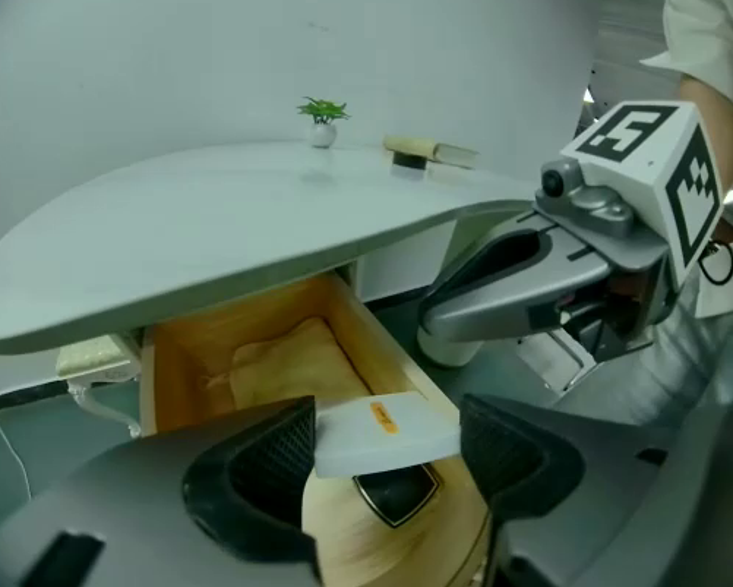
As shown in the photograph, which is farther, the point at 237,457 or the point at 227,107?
the point at 227,107

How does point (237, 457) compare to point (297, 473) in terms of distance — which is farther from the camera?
point (297, 473)

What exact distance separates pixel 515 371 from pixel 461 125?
3.732 feet

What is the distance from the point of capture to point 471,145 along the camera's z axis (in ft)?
2.54

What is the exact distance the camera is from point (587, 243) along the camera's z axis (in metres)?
0.08

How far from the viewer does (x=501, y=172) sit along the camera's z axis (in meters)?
0.94

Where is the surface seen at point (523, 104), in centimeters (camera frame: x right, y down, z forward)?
(75.8, -94.5, 72.4)

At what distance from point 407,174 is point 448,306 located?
18.7 cm

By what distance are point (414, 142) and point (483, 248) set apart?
48.8cm

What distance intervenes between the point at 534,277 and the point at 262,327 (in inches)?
11.41

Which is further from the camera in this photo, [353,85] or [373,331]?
[353,85]

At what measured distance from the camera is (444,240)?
3.689 ft

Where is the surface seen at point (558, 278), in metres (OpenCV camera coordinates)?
(0.093, -0.007, 0.085)

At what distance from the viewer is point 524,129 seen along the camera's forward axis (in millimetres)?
827

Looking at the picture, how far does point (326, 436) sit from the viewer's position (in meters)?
0.09

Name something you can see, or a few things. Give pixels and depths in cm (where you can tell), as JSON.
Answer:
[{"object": "dark handle", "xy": [397, 494]}, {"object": "small green plant", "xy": [322, 116], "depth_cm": 34.2}, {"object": "flat white makeup box", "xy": [375, 425], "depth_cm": 9.1}, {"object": "light wooden drawer", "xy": [183, 360]}, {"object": "white table", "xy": [242, 226]}]

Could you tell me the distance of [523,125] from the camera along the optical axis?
803mm

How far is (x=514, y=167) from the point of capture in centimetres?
96.8
